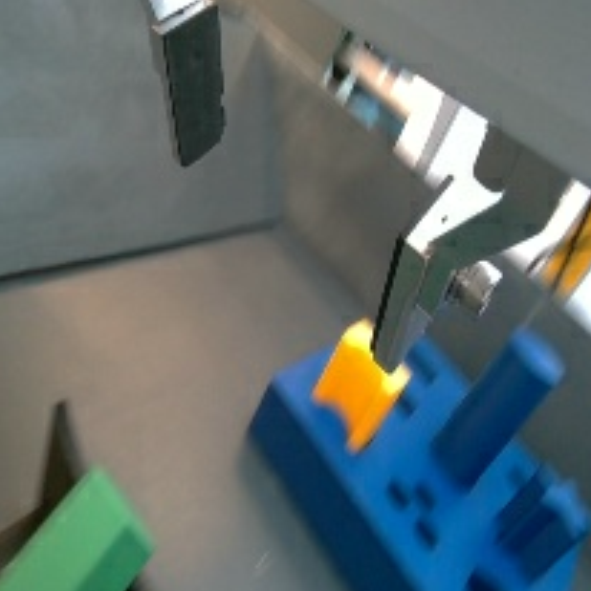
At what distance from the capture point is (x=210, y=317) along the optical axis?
433mm

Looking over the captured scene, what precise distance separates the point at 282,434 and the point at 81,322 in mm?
174

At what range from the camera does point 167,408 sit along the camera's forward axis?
1.109 feet

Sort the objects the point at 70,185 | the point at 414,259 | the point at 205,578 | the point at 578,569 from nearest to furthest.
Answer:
the point at 414,259 < the point at 205,578 < the point at 70,185 < the point at 578,569

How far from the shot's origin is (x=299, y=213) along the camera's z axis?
24.17 inches

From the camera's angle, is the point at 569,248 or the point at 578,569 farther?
the point at 569,248

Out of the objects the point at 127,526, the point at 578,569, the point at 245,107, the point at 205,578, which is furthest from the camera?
the point at 245,107

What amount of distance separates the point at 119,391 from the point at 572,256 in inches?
19.59

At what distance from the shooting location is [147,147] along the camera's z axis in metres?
0.451

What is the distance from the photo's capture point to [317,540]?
33.1 cm

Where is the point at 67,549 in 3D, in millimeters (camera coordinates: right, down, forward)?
(-88, 74, 164)

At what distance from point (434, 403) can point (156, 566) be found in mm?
280

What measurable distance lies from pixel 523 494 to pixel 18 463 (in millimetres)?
361

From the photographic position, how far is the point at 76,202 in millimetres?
382

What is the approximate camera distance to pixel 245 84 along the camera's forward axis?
1.921 feet

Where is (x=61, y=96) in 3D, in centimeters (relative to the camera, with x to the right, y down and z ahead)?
(-20.4, -13.1, 37.9)

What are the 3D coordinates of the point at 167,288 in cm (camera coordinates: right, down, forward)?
(-12.3, -0.5, 42.6)

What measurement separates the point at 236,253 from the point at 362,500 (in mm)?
286

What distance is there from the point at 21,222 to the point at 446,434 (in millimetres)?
368

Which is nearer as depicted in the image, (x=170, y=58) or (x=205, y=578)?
(x=170, y=58)

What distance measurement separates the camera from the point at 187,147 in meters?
0.159

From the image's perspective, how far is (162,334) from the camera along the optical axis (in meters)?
0.385
